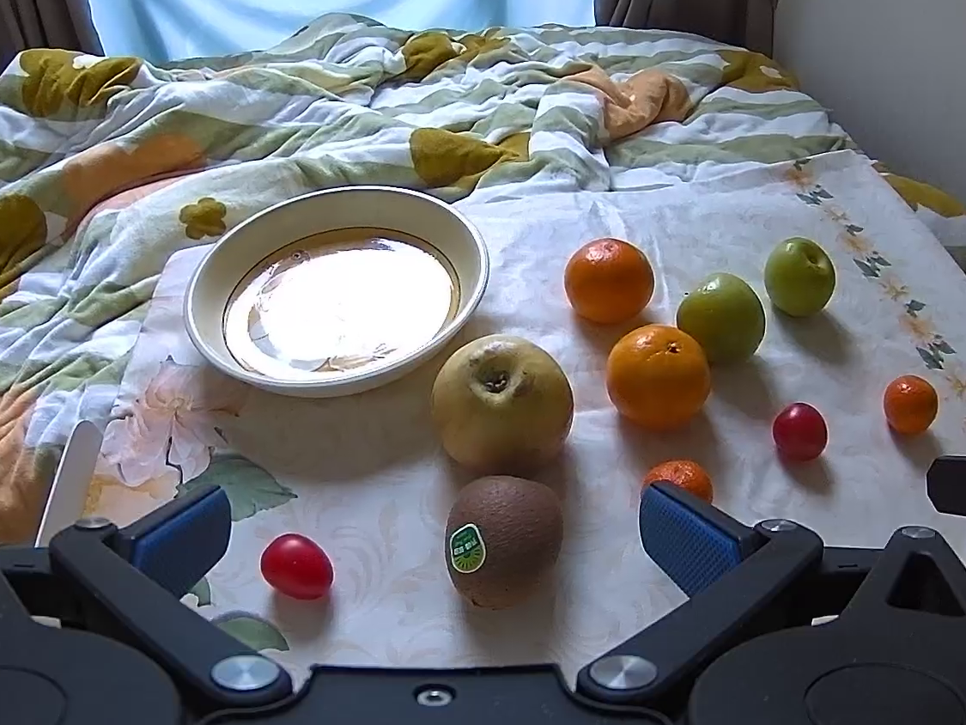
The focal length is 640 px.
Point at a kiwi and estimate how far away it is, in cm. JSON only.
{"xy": [502, 539], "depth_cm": 25.1}
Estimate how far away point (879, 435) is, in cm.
30.4
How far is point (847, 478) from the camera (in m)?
0.29
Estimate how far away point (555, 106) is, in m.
0.87
